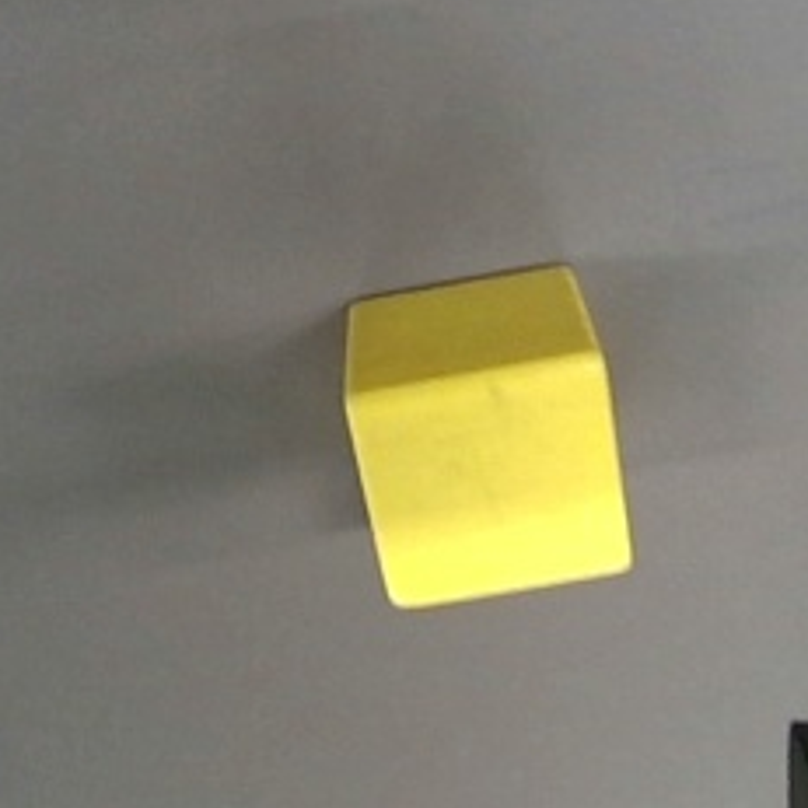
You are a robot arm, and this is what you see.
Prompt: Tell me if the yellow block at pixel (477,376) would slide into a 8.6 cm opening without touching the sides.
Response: yes

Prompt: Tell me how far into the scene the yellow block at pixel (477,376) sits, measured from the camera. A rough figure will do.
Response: It's roughly 26 cm from the lens.

